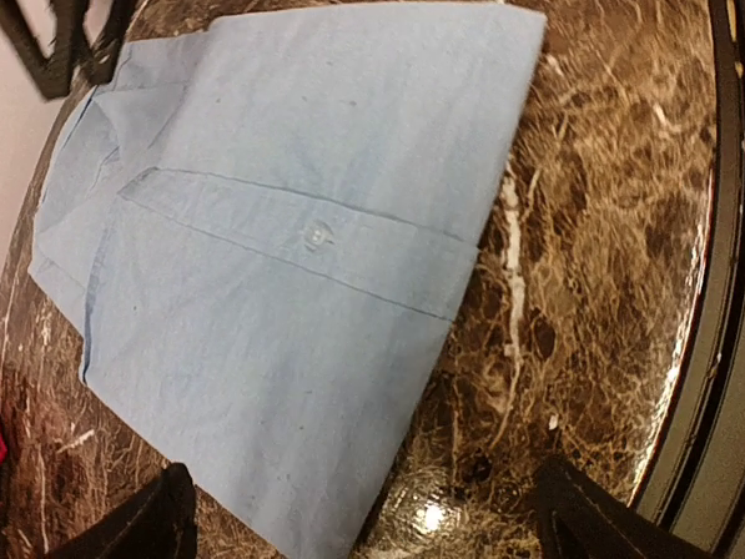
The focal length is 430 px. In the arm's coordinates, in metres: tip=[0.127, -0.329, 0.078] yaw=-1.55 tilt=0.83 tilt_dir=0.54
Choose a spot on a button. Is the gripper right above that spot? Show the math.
Button: at (318, 235)
Spot straight below the gripper: (455, 443)
Gap right in the picture ≈ -0.054 m
Gap up in the picture ≈ 0.091 m
Picture right, in the arm's axes = (cos(yaw), sin(yaw)) = (cos(-1.55), sin(-1.55)) = (0.021, -1.000)
Picture up, in the arm's axes = (-sin(yaw), cos(yaw)) = (1.000, 0.021)
Move = gap right · picture right + gap up · picture up = -0.054 · (0.021, -1.000) + 0.091 · (1.000, 0.021) = (0.090, 0.056) m
New position = tip + move = (0.127, -0.329) + (0.090, 0.056) = (0.217, -0.273) m
Length of the move = √(0.090² + 0.056²) = 0.106 m
Lined up (within 0.02 m)? 0.106 ≥ 0.02, so no
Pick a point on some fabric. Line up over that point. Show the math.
Fabric: at (265, 209)
Spot straight below the gripper: (455, 443)
Gap right in the picture ≈ -0.087 m
Gap up in the picture ≈ 0.112 m
Picture right, in the arm's axes = (cos(yaw), sin(yaw)) = (cos(-1.55), sin(-1.55)) = (0.021, -1.000)
Picture up, in the arm's axes = (-sin(yaw), cos(yaw)) = (1.000, 0.021)
Move = gap right · picture right + gap up · picture up = -0.087 · (0.021, -1.000) + 0.112 · (1.000, 0.021) = (0.110, 0.089) m
New position = tip + move = (0.127, -0.329) + (0.110, 0.089) = (0.237, -0.240) m
Length of the move = √(0.110² + 0.089²) = 0.141 m
Lined up before moving (within 0.02 m)? 0.141 ≥ 0.02, so no
